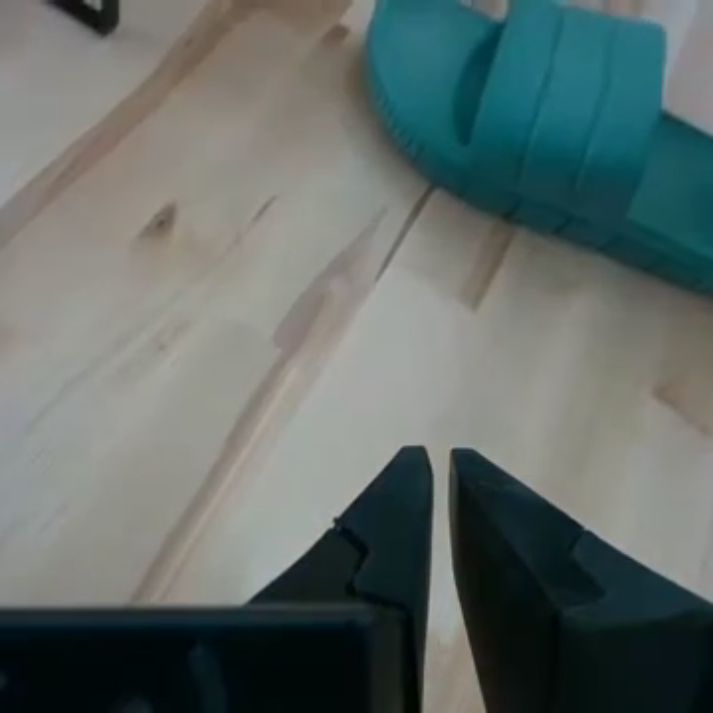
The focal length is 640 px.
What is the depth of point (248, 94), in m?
0.294
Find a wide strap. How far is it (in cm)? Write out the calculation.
Position in the image: (571, 96)
Edges: (487, 81), (654, 126)
Span in pixels = sqrt((654 - 487)**2 + (126 - 81)**2) = 173 px
Physical span ~ 7.4 cm
Depth = focal length * physical span / span in pixels = 640 * 7.4 / 173 = 27.4 cm
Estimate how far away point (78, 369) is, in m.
0.221
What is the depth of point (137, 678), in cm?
3.6
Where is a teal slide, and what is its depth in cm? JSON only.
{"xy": [519, 100], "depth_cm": 27.2}
